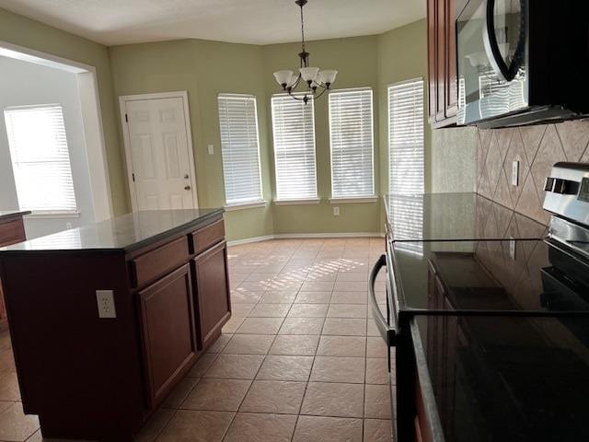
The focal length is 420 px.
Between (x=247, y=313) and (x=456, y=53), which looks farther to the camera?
(x=247, y=313)

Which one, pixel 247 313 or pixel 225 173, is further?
pixel 225 173

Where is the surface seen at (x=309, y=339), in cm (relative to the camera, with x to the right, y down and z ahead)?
(10, 79, 279)

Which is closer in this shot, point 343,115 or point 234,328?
point 234,328

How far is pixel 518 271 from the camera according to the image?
111cm

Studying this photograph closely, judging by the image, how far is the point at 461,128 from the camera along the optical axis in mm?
3248

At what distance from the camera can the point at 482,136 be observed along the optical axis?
255 cm

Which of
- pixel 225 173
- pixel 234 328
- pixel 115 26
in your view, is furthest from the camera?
pixel 225 173

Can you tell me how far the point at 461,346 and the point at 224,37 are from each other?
5234 millimetres

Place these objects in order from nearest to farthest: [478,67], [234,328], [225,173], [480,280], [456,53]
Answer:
[480,280] → [478,67] → [456,53] → [234,328] → [225,173]

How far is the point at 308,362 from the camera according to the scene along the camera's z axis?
2490 millimetres

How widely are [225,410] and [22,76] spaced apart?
565 cm

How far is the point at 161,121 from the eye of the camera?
5.37 m

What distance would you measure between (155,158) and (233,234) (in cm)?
141

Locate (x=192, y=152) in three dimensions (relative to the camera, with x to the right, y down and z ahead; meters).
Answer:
(-1.30, -0.87, 5.36)

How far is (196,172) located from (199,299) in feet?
10.8

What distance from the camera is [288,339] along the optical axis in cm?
281

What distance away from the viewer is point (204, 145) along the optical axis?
212 inches

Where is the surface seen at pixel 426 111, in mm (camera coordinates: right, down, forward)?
(1568, -1295, 4996)

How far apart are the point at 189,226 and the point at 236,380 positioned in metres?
0.89

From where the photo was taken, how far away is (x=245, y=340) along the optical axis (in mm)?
2832

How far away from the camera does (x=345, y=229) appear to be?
598cm

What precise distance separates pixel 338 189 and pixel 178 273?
157 inches
